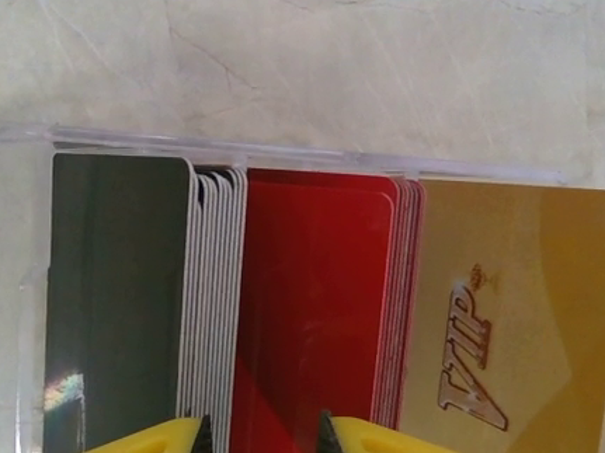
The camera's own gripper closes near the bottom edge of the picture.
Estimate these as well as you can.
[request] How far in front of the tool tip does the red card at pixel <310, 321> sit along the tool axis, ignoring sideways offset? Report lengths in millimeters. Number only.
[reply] 17
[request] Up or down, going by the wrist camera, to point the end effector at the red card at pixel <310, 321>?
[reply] up
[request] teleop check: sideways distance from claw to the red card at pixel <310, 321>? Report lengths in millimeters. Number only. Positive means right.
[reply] 9
